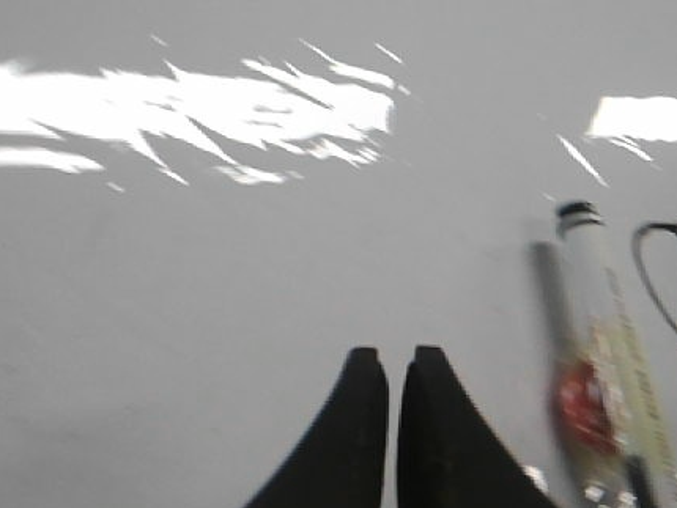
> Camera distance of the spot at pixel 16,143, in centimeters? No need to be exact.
22 centimeters
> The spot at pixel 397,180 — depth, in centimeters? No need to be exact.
26 centimeters
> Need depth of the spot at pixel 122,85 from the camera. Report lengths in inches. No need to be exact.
9 inches
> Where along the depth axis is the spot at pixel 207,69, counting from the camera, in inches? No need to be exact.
10 inches
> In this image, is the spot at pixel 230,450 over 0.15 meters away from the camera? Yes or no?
Yes
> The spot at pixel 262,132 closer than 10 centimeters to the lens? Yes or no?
No
